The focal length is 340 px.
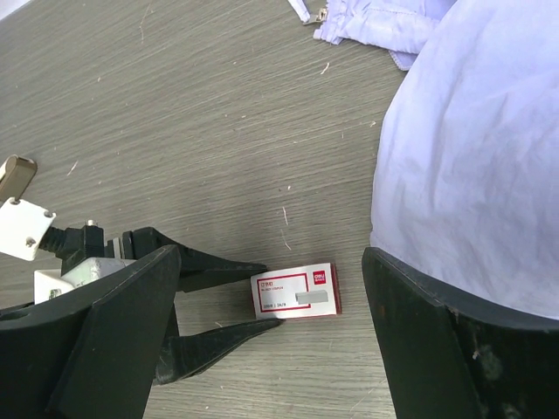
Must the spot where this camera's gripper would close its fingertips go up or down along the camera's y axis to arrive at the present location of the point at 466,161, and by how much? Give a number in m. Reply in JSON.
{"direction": "up", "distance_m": 0.043}

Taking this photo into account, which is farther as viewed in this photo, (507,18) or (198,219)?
(198,219)

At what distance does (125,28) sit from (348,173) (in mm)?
370

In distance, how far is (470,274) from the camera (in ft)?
0.589

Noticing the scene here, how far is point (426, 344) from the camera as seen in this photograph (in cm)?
8.8

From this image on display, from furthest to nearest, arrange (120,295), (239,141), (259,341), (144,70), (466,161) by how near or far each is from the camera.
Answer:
(144,70)
(239,141)
(259,341)
(466,161)
(120,295)

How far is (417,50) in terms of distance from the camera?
10.15 inches

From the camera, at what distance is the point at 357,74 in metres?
0.291

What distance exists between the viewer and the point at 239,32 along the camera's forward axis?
0.357 metres

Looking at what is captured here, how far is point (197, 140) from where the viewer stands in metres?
0.356

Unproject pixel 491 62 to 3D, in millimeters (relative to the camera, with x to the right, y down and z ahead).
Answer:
(107, -75, 168)

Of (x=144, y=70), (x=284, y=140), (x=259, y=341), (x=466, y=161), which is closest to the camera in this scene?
(x=466, y=161)

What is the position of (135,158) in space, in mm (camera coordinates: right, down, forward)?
(-159, -63, 392)

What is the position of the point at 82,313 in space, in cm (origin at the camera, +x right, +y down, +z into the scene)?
(-4.4, 2.3, 7.8)

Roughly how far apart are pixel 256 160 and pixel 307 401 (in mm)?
206

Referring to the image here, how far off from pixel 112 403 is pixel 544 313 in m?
0.173

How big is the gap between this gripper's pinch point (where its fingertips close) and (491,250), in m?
0.103

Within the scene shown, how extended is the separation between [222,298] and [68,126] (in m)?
0.339

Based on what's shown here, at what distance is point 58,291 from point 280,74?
26.6 cm

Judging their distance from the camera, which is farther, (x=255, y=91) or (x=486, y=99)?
(x=255, y=91)

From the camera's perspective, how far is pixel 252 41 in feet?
1.140

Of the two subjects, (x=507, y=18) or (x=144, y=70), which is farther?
(x=144, y=70)

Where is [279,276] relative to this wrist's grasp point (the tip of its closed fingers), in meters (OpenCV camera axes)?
(0.006, 0.032, 0.126)

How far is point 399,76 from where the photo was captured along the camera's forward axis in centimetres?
27.5

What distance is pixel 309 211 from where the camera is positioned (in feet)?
0.945

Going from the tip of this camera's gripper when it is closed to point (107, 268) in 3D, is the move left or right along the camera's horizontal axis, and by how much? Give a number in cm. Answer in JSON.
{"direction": "left", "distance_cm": 6.7}
